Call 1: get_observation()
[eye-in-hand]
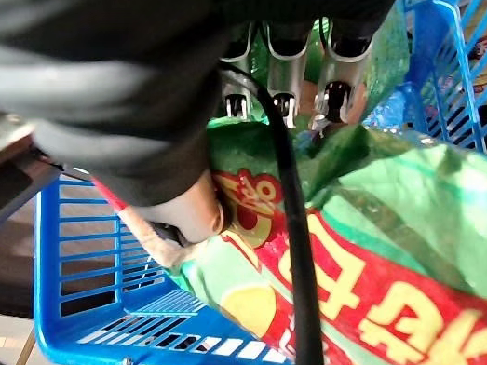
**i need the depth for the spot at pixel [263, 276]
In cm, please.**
about 11.1 centimeters

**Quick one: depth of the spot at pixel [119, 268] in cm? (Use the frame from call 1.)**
about 38.1 centimeters

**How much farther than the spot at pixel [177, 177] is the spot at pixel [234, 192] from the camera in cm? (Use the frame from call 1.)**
about 2.3 centimeters

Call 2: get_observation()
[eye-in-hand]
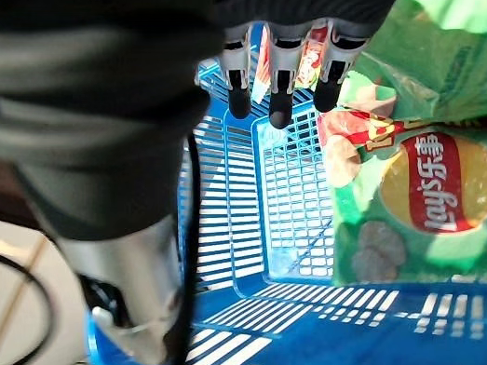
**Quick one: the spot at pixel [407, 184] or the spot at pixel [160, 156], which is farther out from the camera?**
the spot at pixel [407, 184]

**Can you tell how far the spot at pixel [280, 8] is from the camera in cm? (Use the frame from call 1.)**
about 6.9 centimeters

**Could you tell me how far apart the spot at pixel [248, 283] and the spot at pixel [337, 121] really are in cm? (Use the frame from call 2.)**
about 23.5 centimeters

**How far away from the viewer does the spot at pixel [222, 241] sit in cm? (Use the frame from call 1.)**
about 12.0 centimeters

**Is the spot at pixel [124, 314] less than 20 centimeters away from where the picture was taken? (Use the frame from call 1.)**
nope

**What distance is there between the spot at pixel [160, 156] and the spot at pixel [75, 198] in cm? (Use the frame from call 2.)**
about 2.4 centimeters

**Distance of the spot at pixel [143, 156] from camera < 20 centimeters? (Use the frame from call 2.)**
yep

